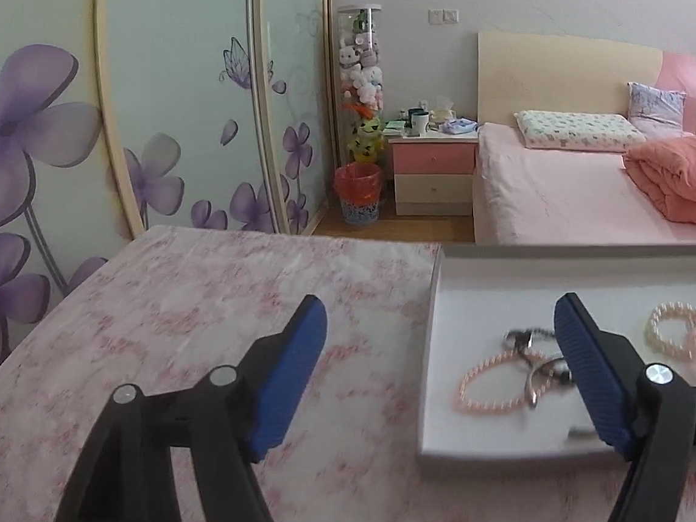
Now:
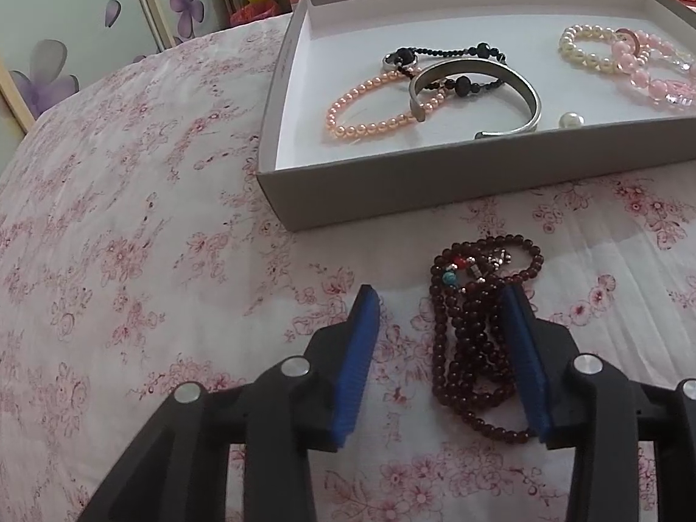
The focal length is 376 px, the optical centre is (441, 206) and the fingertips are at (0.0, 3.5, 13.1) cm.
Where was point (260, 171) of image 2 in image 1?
[420, 449]
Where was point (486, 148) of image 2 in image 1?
[576, 457]
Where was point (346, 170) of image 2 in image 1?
[479, 463]
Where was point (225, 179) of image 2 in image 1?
[366, 418]
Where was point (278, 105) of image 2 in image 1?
[424, 379]
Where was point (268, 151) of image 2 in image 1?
[420, 428]
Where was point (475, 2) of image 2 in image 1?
[582, 273]
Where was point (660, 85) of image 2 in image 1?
out of view
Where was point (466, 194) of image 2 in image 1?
[556, 474]
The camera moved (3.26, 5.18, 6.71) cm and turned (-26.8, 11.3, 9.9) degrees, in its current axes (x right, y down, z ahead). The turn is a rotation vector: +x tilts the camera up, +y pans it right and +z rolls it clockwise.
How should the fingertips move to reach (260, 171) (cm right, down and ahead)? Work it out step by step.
In image 1: (420, 449)
Lens distortion: too large to triangulate
Depth ≈ 12.1 cm
Right of the camera ≈ -6.4 cm
Down from the camera ≈ -1.2 cm
From the fingertips = (right, down, depth) - fingertips = (-6.4, -1.2, 12.1) - (0.0, 3.5, 13.1) = (-6.4, -4.7, -1.0) cm
If I closed now, would that point be between the fingertips? no
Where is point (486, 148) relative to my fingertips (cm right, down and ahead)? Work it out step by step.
In image 1: (576, 457)
Lens distortion: too large to triangulate
Depth ≈ 12.9 cm
Right of the camera = (x - centre x) × depth / focal length = (486 - 441) × 12.9 / 376 = 1.5 cm
Down from the camera = (y - centre y) × depth / focal length = (148 - 206) × 12.9 / 376 = -2.0 cm
From the fingertips = (right, down, depth) - fingertips = (1.5, -2.0, 12.9) - (0.0, 3.5, 13.1) = (1.5, -5.5, -0.2) cm
If I closed now, would that point be between the fingertips? no
